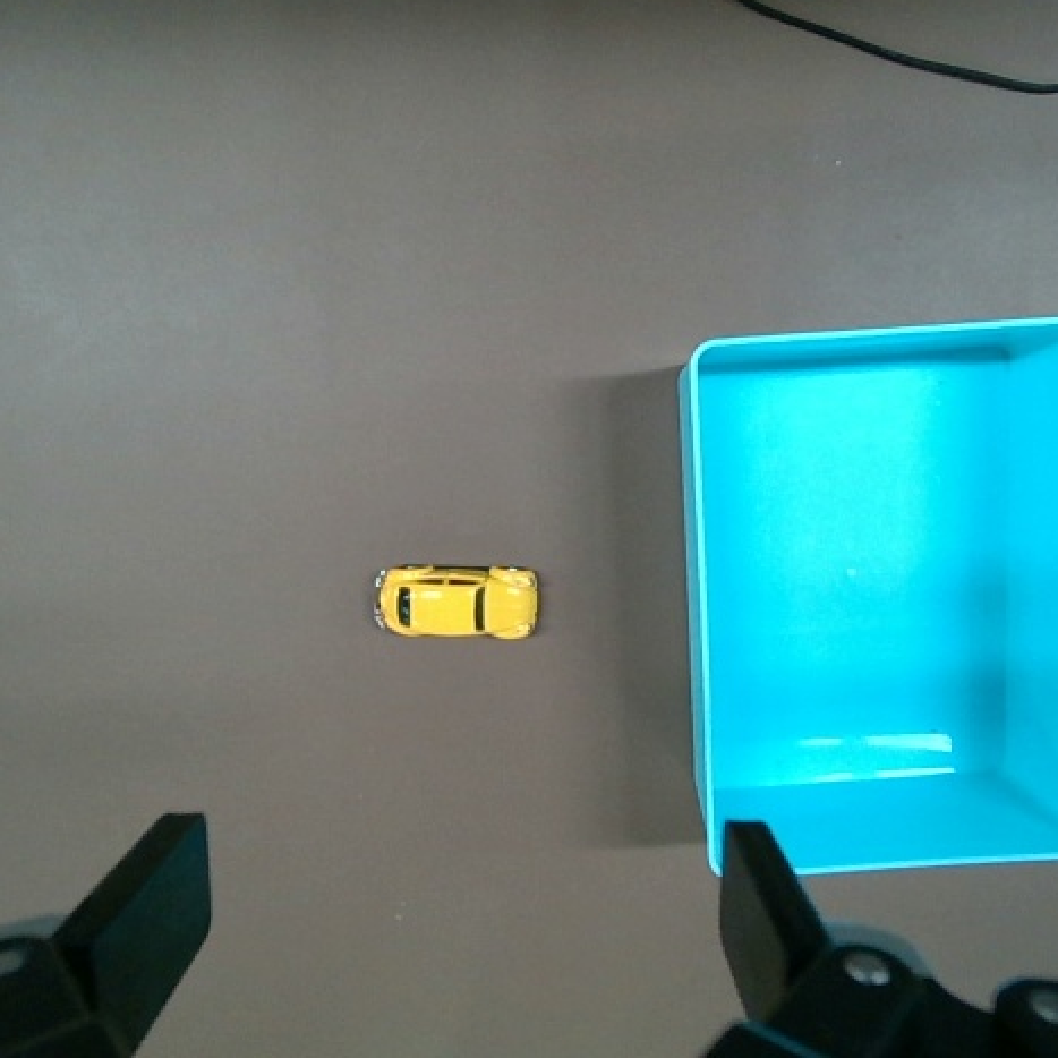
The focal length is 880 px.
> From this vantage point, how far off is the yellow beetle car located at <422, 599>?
0.568 m
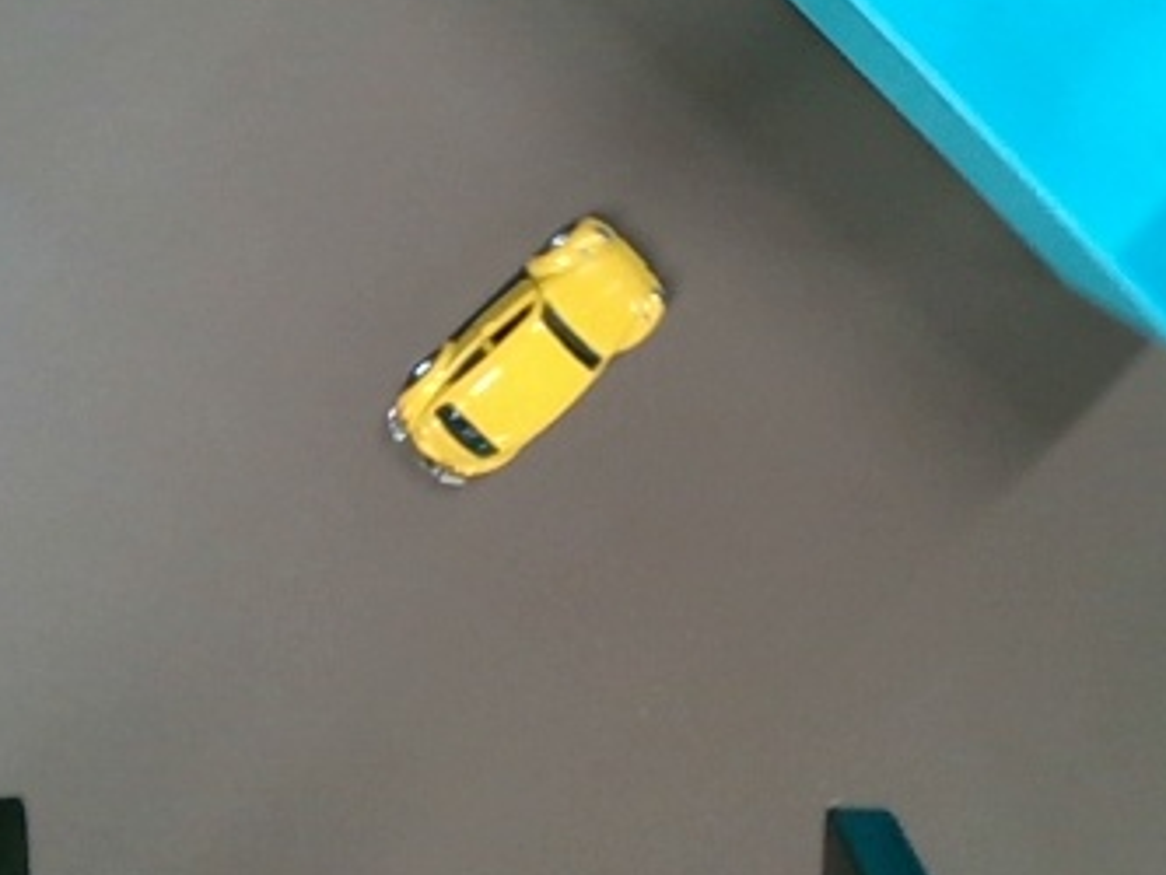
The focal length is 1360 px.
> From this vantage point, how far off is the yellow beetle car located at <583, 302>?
0.472 m
